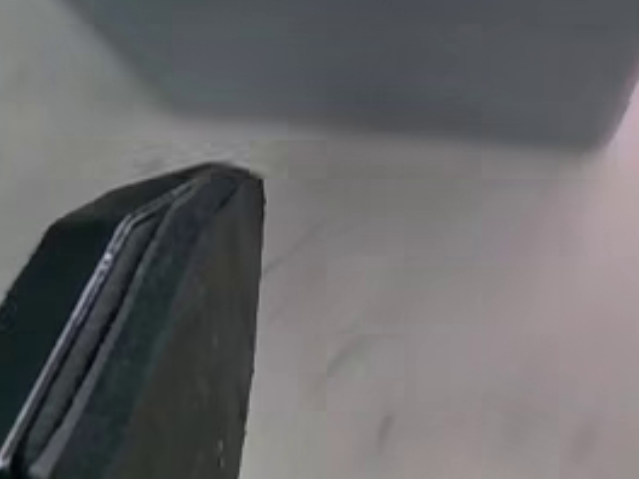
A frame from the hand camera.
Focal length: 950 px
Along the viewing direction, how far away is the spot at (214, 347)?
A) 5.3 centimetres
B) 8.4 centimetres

B

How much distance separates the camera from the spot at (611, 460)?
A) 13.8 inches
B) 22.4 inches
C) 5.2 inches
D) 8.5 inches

C

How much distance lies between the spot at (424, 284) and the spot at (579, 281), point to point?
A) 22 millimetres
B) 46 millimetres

A

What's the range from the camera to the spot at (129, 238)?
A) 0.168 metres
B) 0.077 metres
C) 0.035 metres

B

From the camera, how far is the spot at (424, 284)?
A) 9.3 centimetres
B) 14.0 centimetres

B

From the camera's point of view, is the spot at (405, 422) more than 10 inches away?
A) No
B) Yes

A

